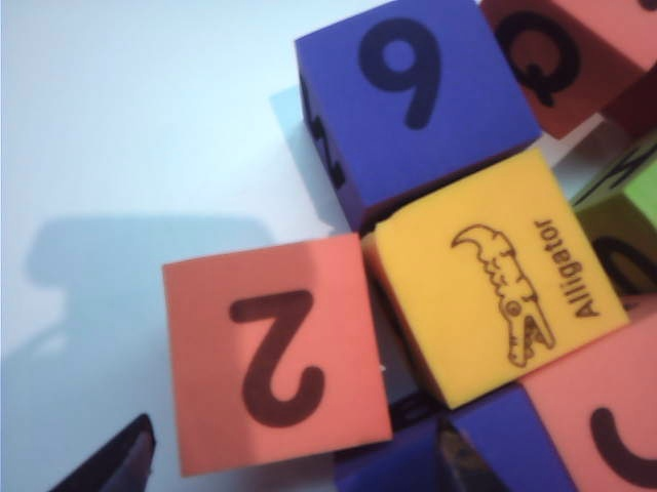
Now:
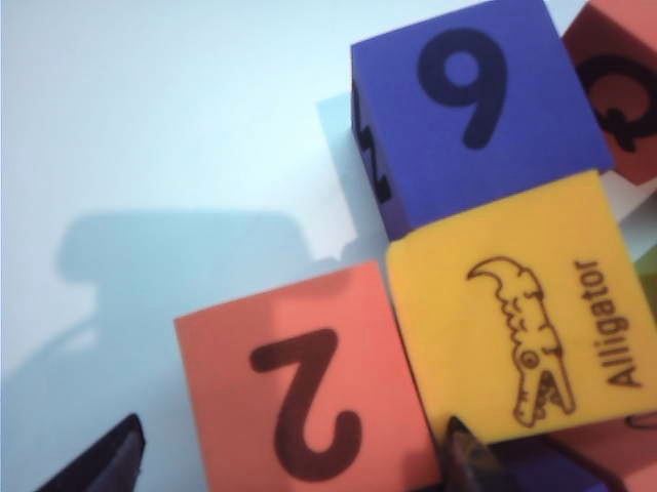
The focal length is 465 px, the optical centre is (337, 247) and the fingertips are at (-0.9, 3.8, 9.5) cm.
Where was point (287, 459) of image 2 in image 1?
[254, 406]
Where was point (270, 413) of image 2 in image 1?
[241, 363]
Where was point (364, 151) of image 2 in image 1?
[317, 140]
